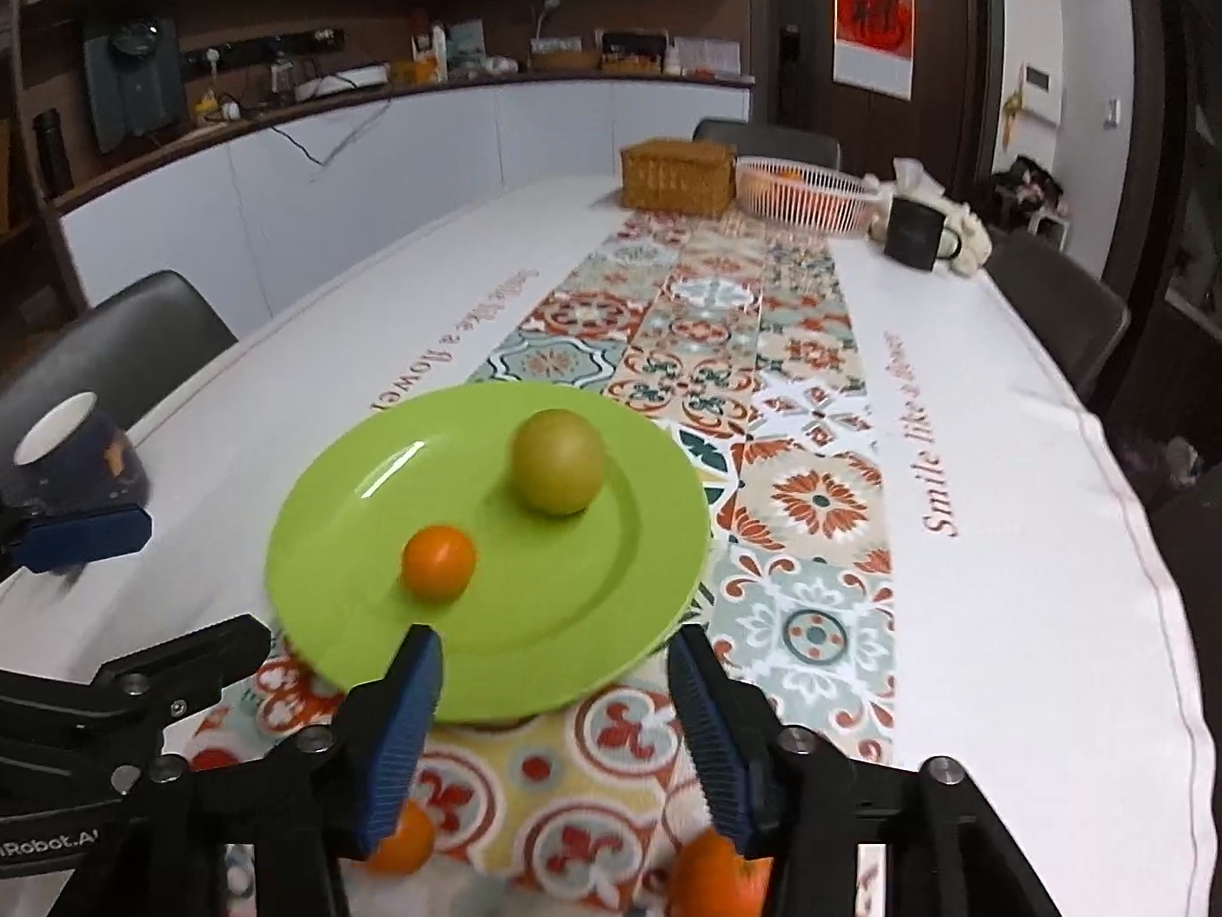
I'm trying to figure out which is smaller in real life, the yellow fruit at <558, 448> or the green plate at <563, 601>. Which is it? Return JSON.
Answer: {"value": "yellow fruit"}
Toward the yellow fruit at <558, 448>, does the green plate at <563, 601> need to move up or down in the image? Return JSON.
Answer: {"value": "up"}
